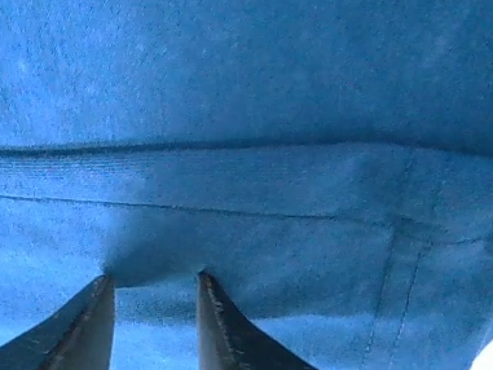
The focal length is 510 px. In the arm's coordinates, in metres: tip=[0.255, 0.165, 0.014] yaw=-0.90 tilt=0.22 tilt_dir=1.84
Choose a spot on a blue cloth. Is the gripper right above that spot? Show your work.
Blue cloth: pixel (318, 111)
Where the gripper would land: (154, 288)
Offset right in the image ≈ 0.036 m
Offset up in the image ≈ 0.062 m
Image right, in the arm's axes = (cos(yaw), sin(yaw)) = (cos(-0.90), sin(-0.90)) = (0.622, -0.783)
Image up, in the arm's axes = (-sin(yaw), cos(yaw)) = (0.783, 0.622)
Move = offset right * image right + offset up * image up = 0.036 * (0.622, -0.783) + 0.062 * (0.783, 0.622) = (0.071, 0.010) m
Goal = tip + move = (0.255, 0.165) + (0.071, 0.010) = (0.326, 0.175) m
Distance to move = sqrt(0.071^2 + 0.010^2) = 0.072 m
Lined up (within 0.02 m)? 0.072 >= 0.02, so no
